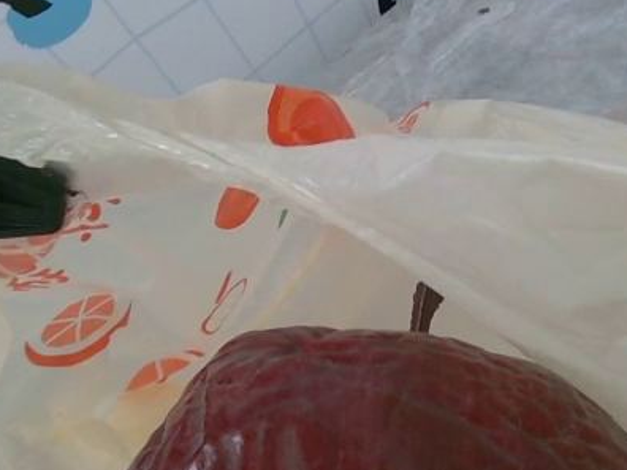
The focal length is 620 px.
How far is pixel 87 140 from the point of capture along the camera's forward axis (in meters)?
0.136

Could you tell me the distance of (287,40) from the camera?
0.752m

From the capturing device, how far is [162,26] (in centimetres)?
68.1

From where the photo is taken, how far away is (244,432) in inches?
2.68

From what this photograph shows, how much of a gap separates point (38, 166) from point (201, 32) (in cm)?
60.7

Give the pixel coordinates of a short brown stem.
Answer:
[421, 306]

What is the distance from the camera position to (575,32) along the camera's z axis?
51.1cm

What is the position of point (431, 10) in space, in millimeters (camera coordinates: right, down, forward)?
(129, -244, 682)

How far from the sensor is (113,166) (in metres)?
0.138

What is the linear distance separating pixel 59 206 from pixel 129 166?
17 mm

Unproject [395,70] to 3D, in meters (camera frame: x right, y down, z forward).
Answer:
(0.082, -0.163, 0.626)

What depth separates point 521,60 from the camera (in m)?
0.522

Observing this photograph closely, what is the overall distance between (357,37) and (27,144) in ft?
2.333

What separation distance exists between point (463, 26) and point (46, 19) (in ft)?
1.315

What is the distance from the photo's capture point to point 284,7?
738mm
